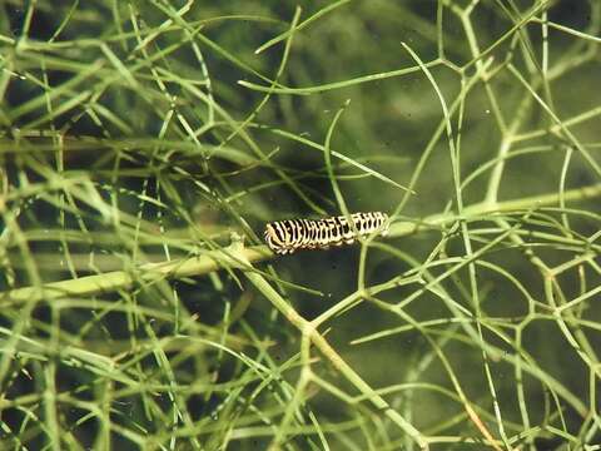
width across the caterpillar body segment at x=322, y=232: 0.6 cm.
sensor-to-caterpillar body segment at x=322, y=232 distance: 32.9 cm.
